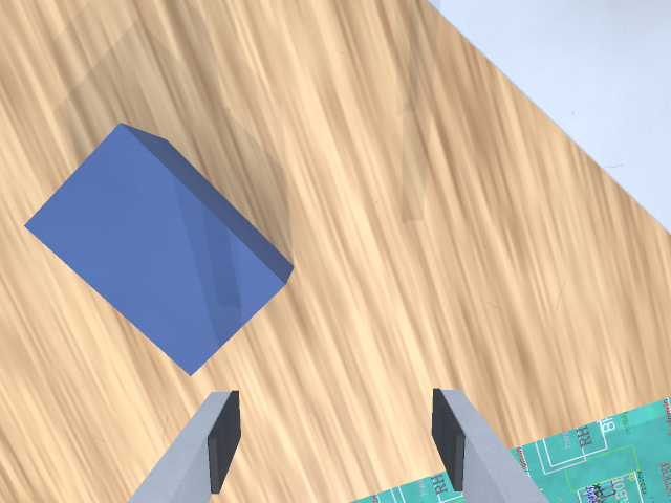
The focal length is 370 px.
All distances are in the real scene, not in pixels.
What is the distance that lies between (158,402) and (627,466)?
3.823 ft

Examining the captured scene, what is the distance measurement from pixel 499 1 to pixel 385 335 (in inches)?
6.09

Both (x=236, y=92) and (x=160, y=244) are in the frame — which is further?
(x=236, y=92)

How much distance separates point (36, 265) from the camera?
0.556 feet

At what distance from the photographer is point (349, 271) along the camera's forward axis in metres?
0.173

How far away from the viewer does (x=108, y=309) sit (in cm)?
17.3

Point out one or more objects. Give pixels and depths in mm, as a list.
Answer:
- block [160, 245]: 133 mm

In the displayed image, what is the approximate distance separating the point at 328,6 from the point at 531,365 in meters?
0.189

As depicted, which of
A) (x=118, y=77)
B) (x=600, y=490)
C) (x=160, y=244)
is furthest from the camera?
(x=600, y=490)

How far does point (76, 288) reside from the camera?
17.2 centimetres

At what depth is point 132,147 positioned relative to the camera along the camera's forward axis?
5.04 inches

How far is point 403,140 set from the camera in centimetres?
16.5

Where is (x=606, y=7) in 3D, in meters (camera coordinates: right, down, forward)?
(0.116, -0.104, 0.158)

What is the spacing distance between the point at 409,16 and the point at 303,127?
6.5 cm

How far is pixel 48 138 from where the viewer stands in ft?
0.531

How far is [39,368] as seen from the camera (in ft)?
0.579

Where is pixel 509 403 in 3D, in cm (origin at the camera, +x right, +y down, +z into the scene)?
(8.6, 7.6, 18.4)

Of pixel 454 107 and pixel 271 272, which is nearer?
pixel 271 272
